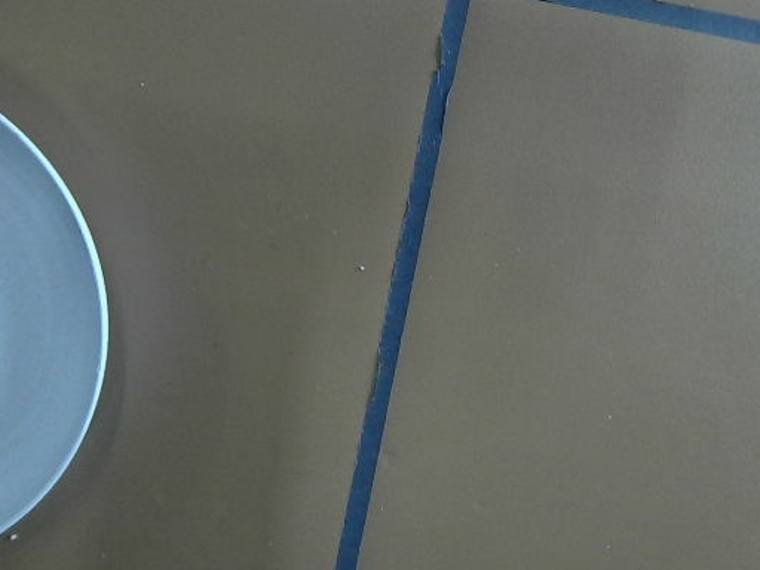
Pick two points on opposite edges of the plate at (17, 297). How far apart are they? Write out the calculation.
Real size: about 17.6 cm
Edges: (17, 128), (17, 520)
Apparent size = 520 - 128 = 392 px
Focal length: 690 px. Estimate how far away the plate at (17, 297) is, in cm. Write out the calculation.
Depth = focal length * real size / apparent size = 690 * 17.6 / 392 = 31.0 cm
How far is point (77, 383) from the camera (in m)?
0.312
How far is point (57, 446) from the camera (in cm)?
31.1
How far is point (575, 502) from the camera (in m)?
0.329
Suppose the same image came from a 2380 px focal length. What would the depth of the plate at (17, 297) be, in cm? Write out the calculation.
Depth = focal length * real size / apparent size = 2380 * 17.6 / 392 = 106.9 cm
